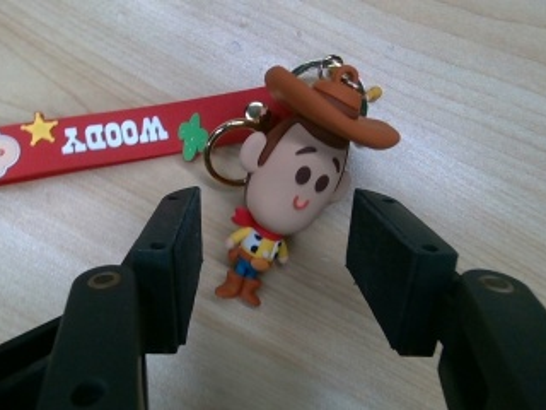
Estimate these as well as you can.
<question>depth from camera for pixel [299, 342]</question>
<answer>12.4 cm</answer>
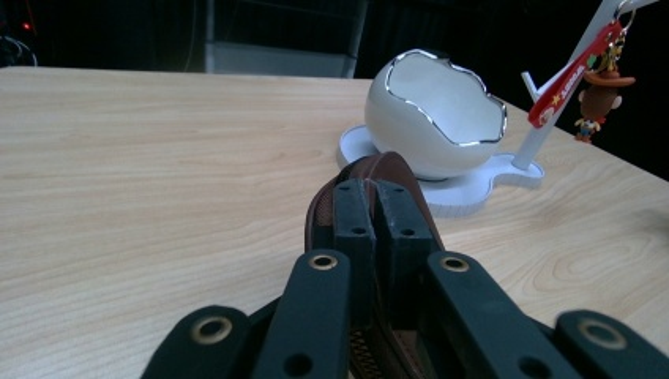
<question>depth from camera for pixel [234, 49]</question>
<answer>164.3 cm</answer>
